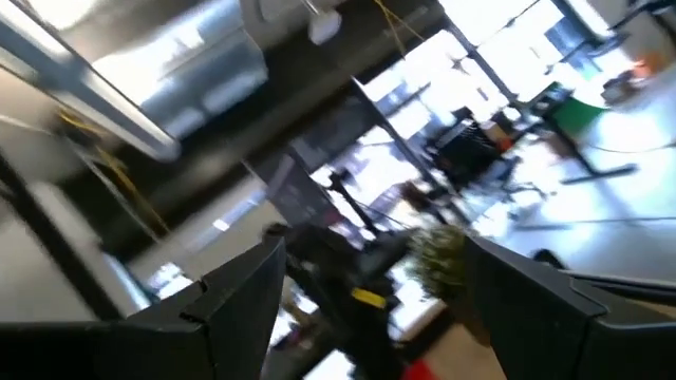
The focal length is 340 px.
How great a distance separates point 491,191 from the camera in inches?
145.55

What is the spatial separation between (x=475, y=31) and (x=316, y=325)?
396.5cm

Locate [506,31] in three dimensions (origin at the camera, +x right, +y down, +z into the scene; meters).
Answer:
(1.926, -1.915, 4.050)

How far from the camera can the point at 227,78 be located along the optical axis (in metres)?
2.572

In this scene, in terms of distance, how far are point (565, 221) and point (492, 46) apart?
2.327m

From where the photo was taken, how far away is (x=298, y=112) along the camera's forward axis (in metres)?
3.633

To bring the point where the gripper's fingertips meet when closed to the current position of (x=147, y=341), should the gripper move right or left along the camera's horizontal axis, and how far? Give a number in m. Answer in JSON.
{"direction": "left", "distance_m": 0.036}

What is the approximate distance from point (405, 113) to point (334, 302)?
352.8 centimetres

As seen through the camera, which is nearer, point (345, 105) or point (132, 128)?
point (132, 128)

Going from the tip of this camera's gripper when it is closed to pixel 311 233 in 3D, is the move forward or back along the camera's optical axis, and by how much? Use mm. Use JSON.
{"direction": "forward", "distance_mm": 451}

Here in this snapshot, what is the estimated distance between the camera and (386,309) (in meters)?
0.560

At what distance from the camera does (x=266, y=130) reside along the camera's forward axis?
3565 millimetres

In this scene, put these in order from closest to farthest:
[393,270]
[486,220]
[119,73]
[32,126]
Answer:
[393,270]
[119,73]
[32,126]
[486,220]

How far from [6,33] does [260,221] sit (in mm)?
2463

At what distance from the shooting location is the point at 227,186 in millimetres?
3459

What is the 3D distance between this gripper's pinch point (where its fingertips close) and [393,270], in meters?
1.134

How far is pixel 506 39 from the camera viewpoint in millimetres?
4041

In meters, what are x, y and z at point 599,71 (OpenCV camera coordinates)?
(2.981, -1.411, 3.968)

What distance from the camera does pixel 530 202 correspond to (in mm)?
3547

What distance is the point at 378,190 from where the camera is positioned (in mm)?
3677

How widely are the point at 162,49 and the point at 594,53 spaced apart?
447.9 cm

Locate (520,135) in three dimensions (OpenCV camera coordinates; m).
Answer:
(1.356, -0.433, 2.637)

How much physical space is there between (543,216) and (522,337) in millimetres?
3510

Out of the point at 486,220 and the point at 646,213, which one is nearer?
the point at 646,213

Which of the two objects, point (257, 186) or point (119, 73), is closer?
point (119, 73)

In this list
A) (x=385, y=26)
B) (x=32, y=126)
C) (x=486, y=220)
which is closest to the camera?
(x=32, y=126)

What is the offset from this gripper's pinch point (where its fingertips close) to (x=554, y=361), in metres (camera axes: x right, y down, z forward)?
(0.031, 0.015, -0.043)
